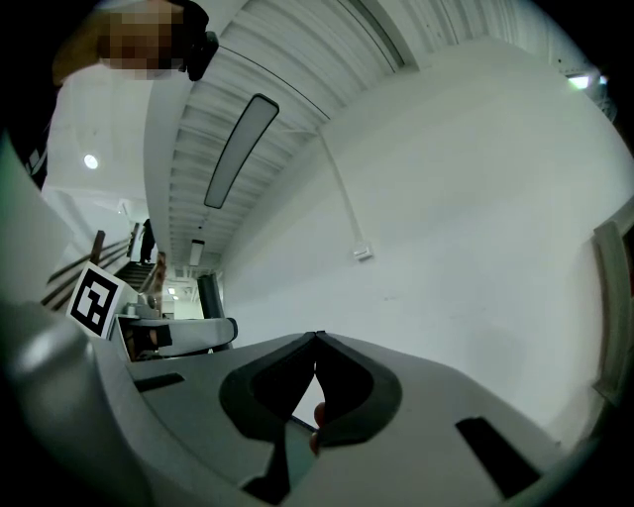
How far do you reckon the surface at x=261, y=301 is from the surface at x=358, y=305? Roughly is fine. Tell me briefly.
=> 1.2 m or so.
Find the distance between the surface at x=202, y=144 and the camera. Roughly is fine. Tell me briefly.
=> Looks like 1.1 m.
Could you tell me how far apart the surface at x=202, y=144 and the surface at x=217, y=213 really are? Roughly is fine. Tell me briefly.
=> About 1.2 m apart.
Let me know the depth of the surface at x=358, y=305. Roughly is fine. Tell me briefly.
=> 0.7 m from the camera.
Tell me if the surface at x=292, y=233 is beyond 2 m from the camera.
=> no
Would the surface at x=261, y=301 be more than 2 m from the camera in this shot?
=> no
